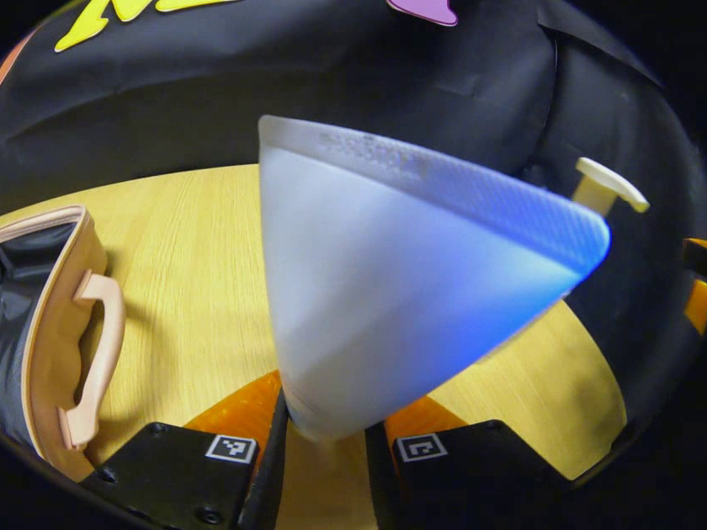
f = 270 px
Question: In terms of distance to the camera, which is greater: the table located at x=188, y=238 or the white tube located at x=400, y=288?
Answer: Comparing how far the table located at x=188, y=238 and the white tube located at x=400, y=288 are from the camera, the farther is the table.

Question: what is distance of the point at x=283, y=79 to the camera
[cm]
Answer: Relative to the camera, the point at x=283, y=79 sits at a depth of 26.8 cm.

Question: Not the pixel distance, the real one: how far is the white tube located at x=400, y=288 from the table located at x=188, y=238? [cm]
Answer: The 3D distance between the white tube located at x=400, y=288 and the table located at x=188, y=238 comes to 25.8 cm.

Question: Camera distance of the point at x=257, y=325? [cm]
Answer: The camera sees the point at x=257, y=325 at a depth of 19.3 cm.

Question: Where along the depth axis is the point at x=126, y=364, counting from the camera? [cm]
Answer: The distance between the lens and the point at x=126, y=364 is 13.6 cm.

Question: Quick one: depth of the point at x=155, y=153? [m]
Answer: The depth of the point at x=155, y=153 is 0.275 m.

